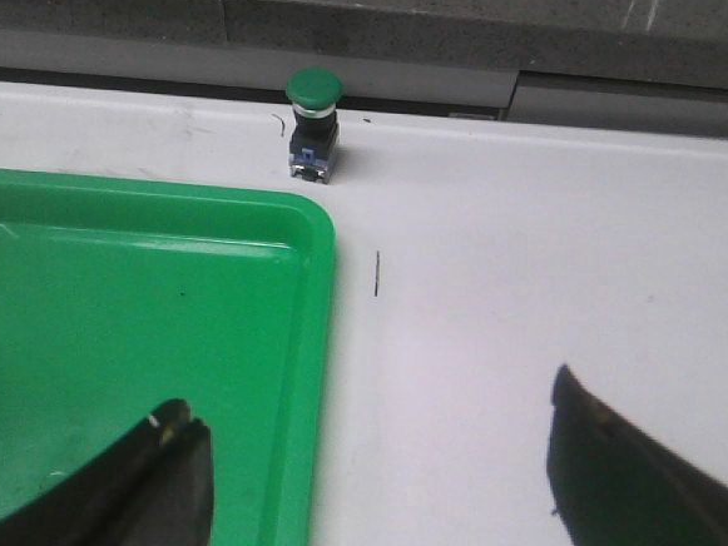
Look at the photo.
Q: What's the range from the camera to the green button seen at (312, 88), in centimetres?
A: roughly 41.4 centimetres
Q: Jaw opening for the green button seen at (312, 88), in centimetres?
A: roughly 3.7 centimetres
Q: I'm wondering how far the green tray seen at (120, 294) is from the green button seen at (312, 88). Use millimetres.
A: roughly 183 millimetres
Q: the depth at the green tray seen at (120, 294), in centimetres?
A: roughly 39.1 centimetres
